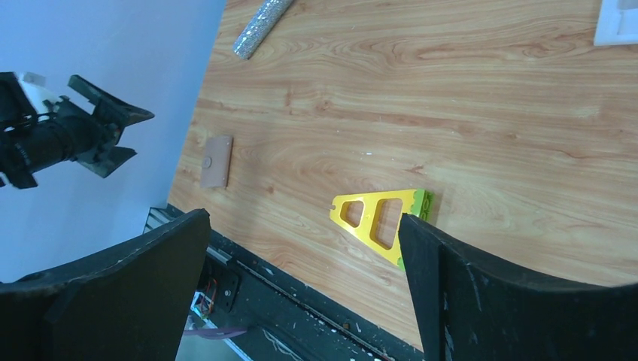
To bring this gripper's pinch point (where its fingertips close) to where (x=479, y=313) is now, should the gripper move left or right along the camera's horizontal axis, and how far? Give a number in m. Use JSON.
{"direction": "right", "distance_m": 0.044}

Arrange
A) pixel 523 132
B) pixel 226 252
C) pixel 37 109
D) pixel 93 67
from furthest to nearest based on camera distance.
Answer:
pixel 93 67, pixel 226 252, pixel 37 109, pixel 523 132

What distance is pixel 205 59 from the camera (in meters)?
0.842

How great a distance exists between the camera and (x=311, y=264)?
1.591 ft

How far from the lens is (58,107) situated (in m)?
0.461

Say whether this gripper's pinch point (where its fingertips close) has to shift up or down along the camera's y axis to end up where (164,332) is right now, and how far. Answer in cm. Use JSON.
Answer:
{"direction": "down", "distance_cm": 3.2}

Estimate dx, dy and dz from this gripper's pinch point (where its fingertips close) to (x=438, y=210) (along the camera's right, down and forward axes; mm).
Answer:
(152, 20, 235)

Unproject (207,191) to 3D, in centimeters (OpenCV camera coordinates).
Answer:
(-23.2, 2.7, 69.1)

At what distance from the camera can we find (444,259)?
9.5cm

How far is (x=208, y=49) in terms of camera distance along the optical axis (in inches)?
33.07

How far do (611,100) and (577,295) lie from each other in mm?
364

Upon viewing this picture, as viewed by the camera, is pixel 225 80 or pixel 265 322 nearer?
pixel 265 322

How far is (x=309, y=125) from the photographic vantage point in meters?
0.541

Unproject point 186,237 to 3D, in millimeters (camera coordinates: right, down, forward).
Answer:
(-50, 22, 123)

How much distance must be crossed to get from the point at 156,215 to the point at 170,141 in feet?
0.629

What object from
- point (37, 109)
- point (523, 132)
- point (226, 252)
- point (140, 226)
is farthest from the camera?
point (140, 226)

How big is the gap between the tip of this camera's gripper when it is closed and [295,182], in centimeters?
38.9

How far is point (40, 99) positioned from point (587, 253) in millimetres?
690

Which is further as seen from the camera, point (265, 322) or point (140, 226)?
point (140, 226)

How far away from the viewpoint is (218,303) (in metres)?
0.593

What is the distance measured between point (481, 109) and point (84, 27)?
2.473 ft

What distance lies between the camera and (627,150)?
0.290m

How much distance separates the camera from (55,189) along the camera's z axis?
676mm

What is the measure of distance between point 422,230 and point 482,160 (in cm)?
29.3

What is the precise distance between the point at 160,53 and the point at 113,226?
1.418 feet

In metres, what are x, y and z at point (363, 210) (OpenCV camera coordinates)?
(0.065, 0.045, 0.446)

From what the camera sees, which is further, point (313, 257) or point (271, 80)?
point (271, 80)
